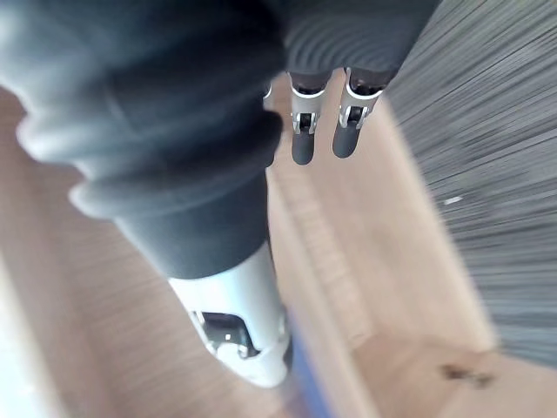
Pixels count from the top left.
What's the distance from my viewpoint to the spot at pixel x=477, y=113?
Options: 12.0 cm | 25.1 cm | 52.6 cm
52.6 cm
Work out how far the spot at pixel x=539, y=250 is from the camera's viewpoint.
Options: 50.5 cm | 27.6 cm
50.5 cm
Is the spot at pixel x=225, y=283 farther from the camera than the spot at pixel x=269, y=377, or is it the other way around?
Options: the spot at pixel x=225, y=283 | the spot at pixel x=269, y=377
the spot at pixel x=269, y=377
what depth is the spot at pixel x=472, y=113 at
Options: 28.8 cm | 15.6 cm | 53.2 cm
53.2 cm
